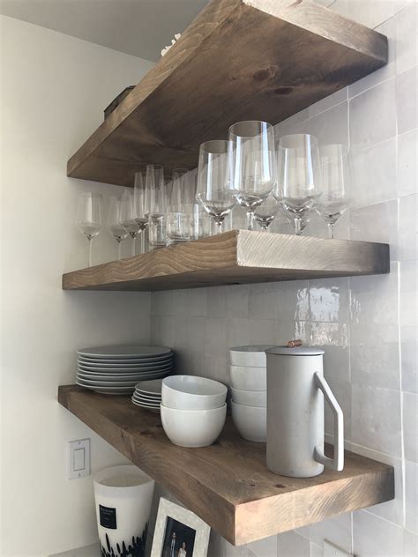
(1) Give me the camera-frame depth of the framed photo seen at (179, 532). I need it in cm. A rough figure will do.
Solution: About 181 cm
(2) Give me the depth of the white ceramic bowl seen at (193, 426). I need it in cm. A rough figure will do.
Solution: About 138 cm
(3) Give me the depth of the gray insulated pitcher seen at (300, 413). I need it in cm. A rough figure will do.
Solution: About 119 cm
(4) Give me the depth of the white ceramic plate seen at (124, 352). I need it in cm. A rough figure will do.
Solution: About 207 cm
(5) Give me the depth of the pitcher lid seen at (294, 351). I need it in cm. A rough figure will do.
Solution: About 119 cm
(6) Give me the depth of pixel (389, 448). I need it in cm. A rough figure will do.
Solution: About 125 cm
